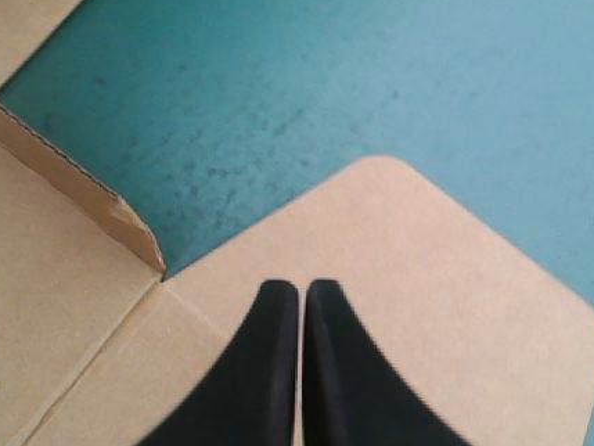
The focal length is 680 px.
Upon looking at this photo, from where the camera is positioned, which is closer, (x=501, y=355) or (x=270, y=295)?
(x=270, y=295)

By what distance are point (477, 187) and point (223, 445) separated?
22.5cm

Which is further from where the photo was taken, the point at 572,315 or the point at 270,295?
the point at 572,315

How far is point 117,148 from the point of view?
0.888 feet

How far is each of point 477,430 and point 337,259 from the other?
0.273 feet

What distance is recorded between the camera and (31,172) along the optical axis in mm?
268

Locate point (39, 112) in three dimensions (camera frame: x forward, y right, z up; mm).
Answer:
(269, -102, 44)

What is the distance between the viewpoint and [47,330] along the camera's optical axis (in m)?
0.265

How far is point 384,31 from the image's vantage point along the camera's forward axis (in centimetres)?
28.1

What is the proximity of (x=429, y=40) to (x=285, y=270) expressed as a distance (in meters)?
0.113

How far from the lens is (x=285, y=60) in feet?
0.909

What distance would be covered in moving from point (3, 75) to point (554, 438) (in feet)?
0.842

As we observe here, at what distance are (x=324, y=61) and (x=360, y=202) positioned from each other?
6.0 cm

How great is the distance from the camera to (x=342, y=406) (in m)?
0.082

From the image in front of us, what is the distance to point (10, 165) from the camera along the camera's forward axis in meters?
0.267

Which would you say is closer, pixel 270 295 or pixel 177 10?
pixel 270 295

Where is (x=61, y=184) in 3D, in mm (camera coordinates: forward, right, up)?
(249, -85, 14)

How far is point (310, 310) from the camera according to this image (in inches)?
4.23

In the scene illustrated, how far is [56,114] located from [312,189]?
10.6 cm

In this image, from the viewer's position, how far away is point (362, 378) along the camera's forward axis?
0.089 metres

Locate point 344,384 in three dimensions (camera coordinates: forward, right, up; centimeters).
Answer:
(8.7, 0.6, -2.0)
